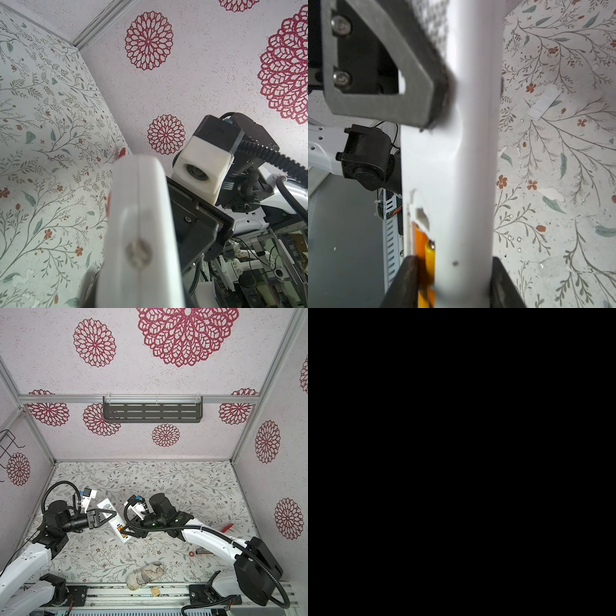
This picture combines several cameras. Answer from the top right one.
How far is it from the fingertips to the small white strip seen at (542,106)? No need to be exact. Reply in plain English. Distance from the fingertips to the small white strip seen at (542,106): 30 centimeters.
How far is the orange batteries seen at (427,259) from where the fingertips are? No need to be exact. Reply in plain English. Straight-line range from the fingertips to the orange batteries seen at (427,259): 2 centimeters.
